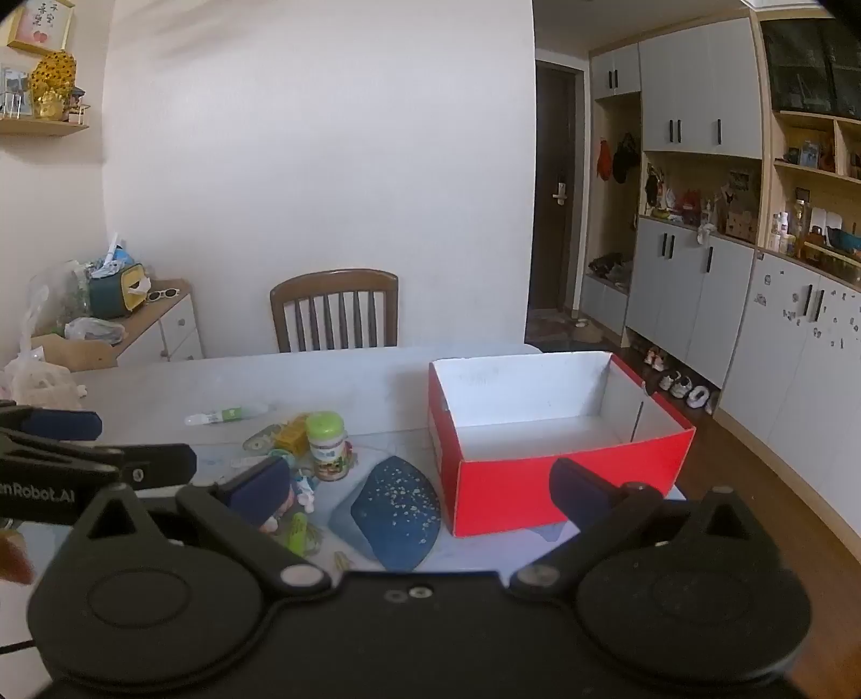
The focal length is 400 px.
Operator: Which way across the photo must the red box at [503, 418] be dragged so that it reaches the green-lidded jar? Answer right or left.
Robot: left
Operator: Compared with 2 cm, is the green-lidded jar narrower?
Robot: nope
